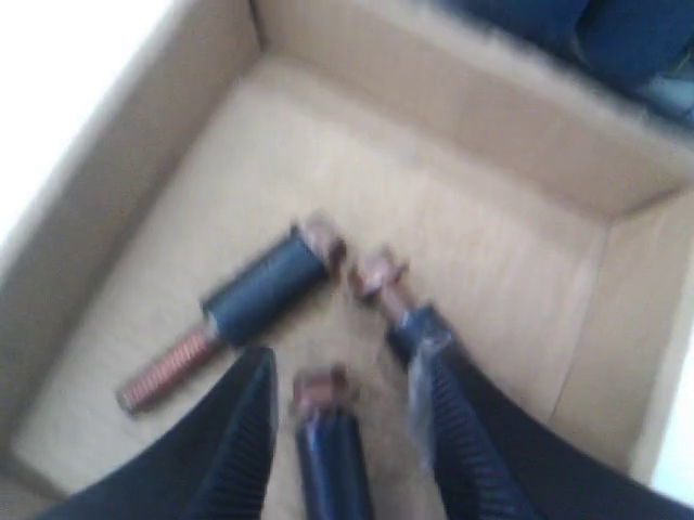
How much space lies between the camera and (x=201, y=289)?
0.532ft

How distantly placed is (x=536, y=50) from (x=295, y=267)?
128 millimetres

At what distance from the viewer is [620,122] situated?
5.82 inches

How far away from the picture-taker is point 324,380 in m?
0.15

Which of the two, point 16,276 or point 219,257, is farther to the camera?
point 219,257

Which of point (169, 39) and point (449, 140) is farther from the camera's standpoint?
point (449, 140)

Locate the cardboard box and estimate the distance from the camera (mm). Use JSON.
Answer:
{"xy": [131, 183], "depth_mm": 159}

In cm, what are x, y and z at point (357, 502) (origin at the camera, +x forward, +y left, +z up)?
(13.7, -0.2, -6.9)

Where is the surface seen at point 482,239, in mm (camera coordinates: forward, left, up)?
(175, -44, -1)

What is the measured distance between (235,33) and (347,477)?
13.7 cm

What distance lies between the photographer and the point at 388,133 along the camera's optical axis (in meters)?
0.18

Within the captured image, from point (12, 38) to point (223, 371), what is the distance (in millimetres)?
134

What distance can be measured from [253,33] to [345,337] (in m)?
0.10

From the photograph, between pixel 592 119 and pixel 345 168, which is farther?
pixel 345 168

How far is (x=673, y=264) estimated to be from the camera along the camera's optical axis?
138mm

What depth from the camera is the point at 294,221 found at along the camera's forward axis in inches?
6.74

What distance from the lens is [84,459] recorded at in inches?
5.74

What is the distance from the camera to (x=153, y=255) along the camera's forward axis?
164mm
